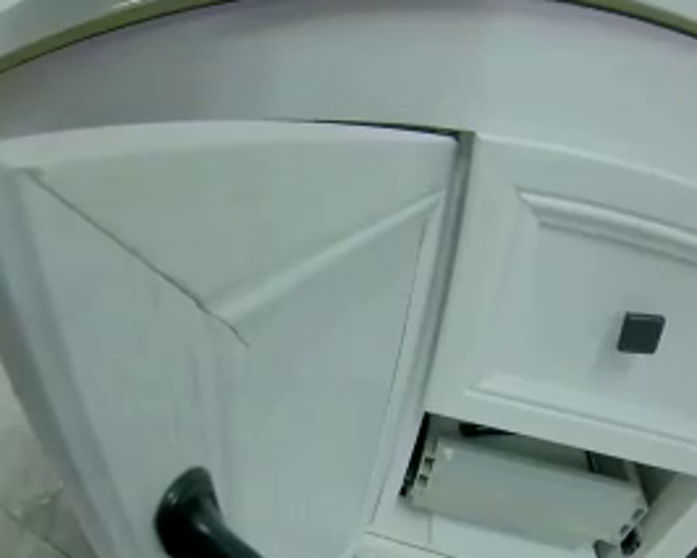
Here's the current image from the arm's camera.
[request] Verify: the surface at <614, 252> has smaller depth from the camera than the surface at <127, 103>.
[reply] yes
[request] Verify: the surface at <512, 509> has smaller depth from the camera than the surface at <630, 323>.
[reply] no
[request] Verify: the surface at <622, 409> has smaller depth from the camera than the surface at <69, 93>.
[reply] yes
[request] How far does the camera sit from the surface at <543, 239>? Reply in plain English.
[reply] Approximately 26.9 cm.
[request] Give the 3D distance separating the surface at <614, 252> and the surface at <69, 93>. Reply in plain English.
[reply] Straight line: 47.6 cm.
